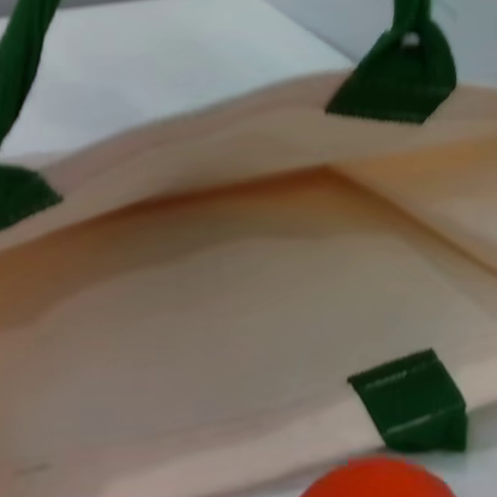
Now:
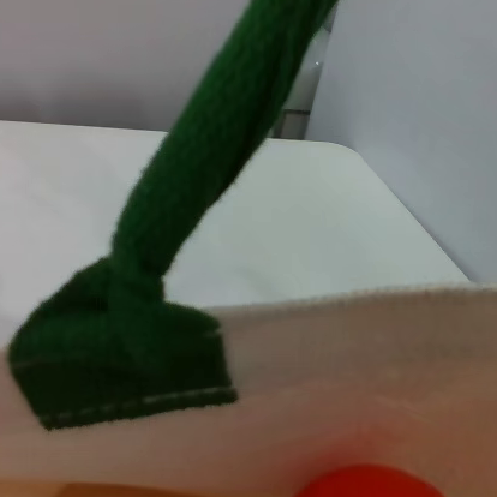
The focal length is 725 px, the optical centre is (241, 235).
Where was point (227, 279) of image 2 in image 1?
[146, 108]
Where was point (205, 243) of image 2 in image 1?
[122, 85]
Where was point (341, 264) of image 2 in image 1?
[247, 80]
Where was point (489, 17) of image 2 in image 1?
out of view
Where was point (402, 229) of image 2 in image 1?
[299, 45]
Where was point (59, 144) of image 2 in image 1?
out of view
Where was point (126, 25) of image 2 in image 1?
out of view
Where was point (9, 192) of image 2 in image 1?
out of view
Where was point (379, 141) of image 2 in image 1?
out of view
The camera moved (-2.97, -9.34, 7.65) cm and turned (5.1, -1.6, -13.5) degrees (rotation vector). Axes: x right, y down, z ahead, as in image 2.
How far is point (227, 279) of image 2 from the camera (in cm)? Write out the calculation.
In image 1: (146, 108)
Lens distortion: small
Without the rotation = (146, 108) rotated by (-5.1, 1.6, 13.5) degrees = (192, 157)
Shift in y = 157 − 279 = -122 px
Pixels from centre = 157 − 235 = -78 px
Depth = (focal length × move down − pixels from centre × move ahead) / shift = (725 × (-9.34) − (-78) × 7.65) / (-122) = (-6771.5 − (-596.7)) / (-122) = -6174.8 / (-122) = 50.6 cm
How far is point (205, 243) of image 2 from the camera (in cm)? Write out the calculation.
In image 1: (122, 85)
Lens distortion: small
Without the rotation = (122, 85) rotated by (-5.1, 1.6, 13.5) degrees = (174, 130)
Shift in y = 130 − 243 = -113 px
Pixels from centre = 130 − 235 = -105 px
Depth = (focal length × move down − pixels from centre × move ahead) / shift = (725 × (-9.34) − (-105) × 7.65) / (-113) = (-6771.5 − (-803.25)) / (-113) = -5968.25 / (-113) = 52.8 cm
